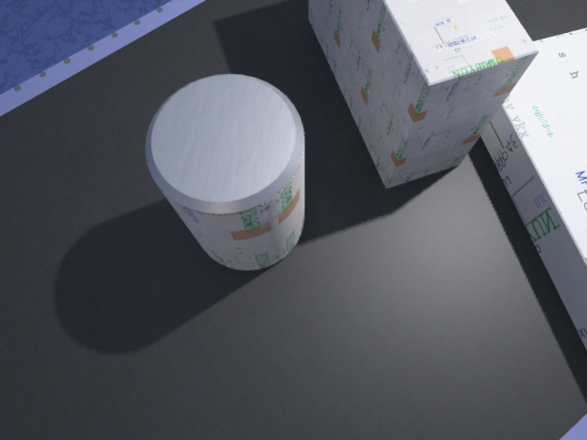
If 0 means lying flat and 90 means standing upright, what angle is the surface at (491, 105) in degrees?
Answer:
Roughly 90°
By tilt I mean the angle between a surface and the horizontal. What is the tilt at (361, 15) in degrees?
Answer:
Roughly 90°
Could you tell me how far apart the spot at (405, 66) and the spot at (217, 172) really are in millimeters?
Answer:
Roughly 107 mm
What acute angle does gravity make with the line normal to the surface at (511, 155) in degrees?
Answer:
Roughly 90°
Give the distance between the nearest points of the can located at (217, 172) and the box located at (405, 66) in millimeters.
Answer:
Roughly 59 mm
